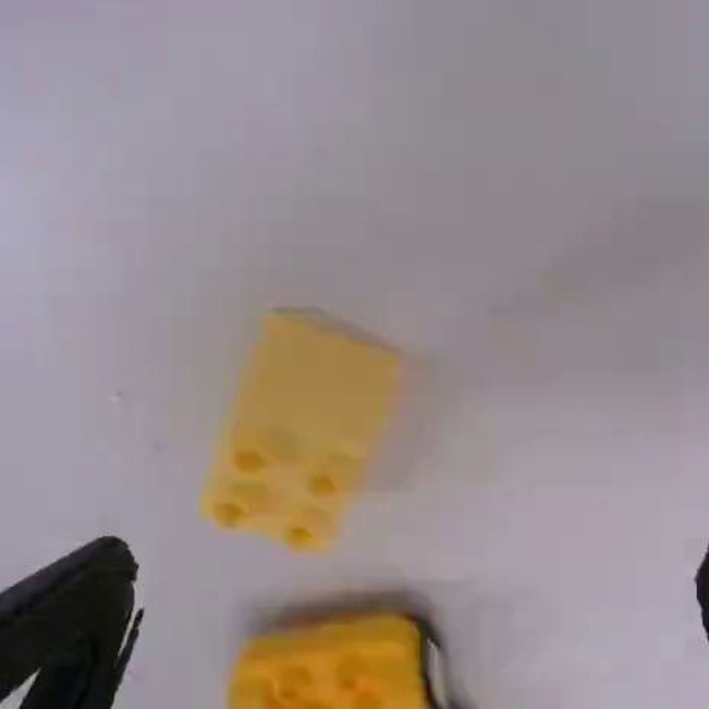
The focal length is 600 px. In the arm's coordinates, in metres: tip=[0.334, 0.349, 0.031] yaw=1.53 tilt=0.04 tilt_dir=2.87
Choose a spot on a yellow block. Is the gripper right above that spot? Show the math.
Yellow block: pixel (351, 663)
Where the gripper would land: (418, 390)
Error right in the picture ~ -0.020 m
Error up in the picture ~ -0.074 m
Picture right, in the arm's axes = (cos(yaw), sin(yaw)) = (cos(1.53), sin(1.53)) = (0.041, 0.999)
Picture up, in the arm's axes = (-sin(yaw), cos(yaw)) = (-0.999, 0.041)
Move = error right * picture right + error up * picture up = -0.020 * (0.041, 0.999) + (-0.074) * (-0.999, 0.041) = (0.073, -0.023) m
Target = tip + move = (0.334, 0.349) + (0.073, -0.023) = (0.407, 0.326) m
Distance to move = sqrt(0.073**2 + (-0.023)**2) = 0.077 m
Lined up (within 0.02 m)? 0.077 >= 0.02, so no
